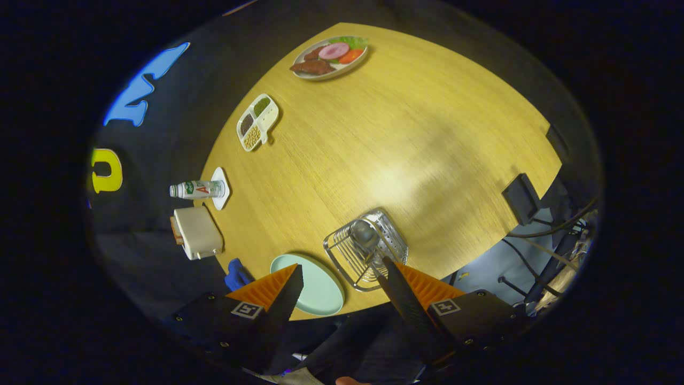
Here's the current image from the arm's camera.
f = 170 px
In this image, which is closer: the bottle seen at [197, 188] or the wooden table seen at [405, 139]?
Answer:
the wooden table
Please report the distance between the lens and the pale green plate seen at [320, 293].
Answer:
13.5 inches
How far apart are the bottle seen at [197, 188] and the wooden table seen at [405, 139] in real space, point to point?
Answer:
22.0 inches
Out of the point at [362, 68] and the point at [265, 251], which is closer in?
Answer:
the point at [362, 68]
